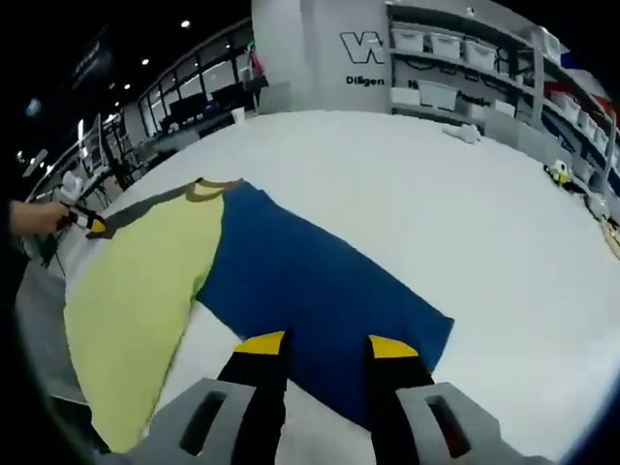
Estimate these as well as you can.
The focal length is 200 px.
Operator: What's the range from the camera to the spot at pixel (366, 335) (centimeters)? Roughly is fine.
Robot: 13 cm
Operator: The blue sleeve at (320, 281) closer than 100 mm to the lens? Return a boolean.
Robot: false
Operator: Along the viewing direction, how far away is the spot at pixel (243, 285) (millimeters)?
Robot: 173 mm
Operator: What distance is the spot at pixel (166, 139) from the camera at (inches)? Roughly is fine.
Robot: 72 in
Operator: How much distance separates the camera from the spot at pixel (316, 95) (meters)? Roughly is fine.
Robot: 2.09 m
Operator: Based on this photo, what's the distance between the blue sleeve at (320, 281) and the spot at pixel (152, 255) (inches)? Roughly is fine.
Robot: 9 in
